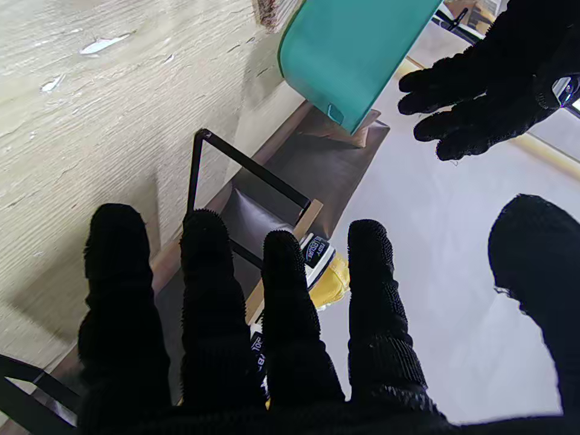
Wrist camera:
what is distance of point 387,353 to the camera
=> It's roughly 9.7 cm from the lens.
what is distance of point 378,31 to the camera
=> It's roughly 39.9 cm from the lens.
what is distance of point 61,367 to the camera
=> It's roughly 40.5 cm from the lens.
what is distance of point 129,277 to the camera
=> It's roughly 8.2 cm from the lens.
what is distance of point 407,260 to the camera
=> It's roughly 64.4 cm from the lens.
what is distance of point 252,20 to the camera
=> It's roughly 34.2 cm from the lens.
